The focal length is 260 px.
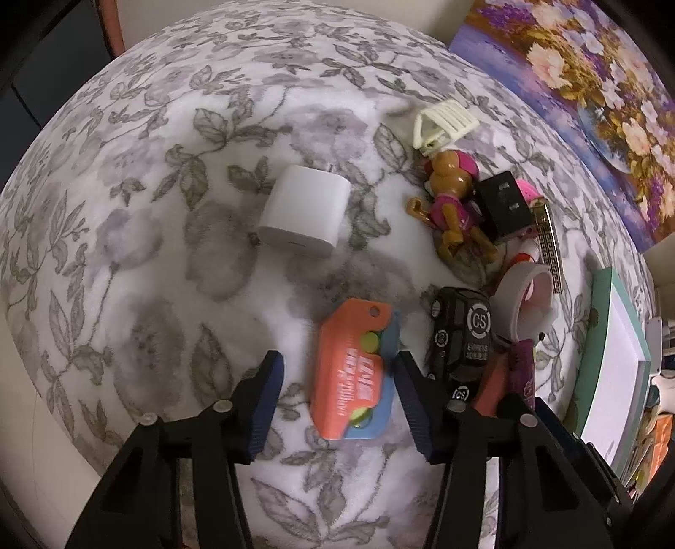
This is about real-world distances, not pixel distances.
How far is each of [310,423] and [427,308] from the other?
0.313ft

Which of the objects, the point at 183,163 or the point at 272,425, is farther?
the point at 183,163

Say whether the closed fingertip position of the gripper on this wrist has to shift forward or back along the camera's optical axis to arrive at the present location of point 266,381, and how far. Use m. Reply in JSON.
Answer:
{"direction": "back", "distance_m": 0.037}

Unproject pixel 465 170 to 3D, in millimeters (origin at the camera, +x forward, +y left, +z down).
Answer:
(140, -83, -77)

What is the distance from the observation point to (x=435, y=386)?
8.8 centimetres

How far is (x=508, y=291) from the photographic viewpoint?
13.1 centimetres

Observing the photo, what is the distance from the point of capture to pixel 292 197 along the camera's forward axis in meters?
0.125

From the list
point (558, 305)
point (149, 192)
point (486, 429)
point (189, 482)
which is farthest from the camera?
point (558, 305)

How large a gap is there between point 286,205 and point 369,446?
13.9 cm

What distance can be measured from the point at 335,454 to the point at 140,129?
29.6 centimetres

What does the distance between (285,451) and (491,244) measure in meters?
0.176

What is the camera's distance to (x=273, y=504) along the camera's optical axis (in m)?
0.111

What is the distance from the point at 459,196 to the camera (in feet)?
0.480

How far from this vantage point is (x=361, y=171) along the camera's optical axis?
0.540ft

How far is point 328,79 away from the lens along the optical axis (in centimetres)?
18.7

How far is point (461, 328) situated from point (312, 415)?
0.290 ft

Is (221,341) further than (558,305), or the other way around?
(558,305)

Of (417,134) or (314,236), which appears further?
(417,134)

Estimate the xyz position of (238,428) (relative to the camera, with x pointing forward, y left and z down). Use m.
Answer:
(0.069, 0.031, 0.044)

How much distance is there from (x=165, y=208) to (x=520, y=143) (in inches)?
13.26

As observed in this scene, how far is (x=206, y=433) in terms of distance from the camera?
61 millimetres

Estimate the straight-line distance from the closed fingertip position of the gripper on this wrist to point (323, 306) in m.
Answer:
0.029

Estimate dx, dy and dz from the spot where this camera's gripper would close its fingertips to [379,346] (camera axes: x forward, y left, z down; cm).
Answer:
(-1.0, -2.1, -0.8)

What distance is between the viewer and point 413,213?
6.22 inches

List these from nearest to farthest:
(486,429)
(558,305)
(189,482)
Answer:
(486,429) → (189,482) → (558,305)

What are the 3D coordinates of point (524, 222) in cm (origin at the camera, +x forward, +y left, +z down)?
(12.1, -11.3, -4.1)

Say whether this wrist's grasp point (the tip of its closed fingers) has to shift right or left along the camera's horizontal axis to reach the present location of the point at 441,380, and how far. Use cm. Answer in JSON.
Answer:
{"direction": "right", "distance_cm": 5.9}
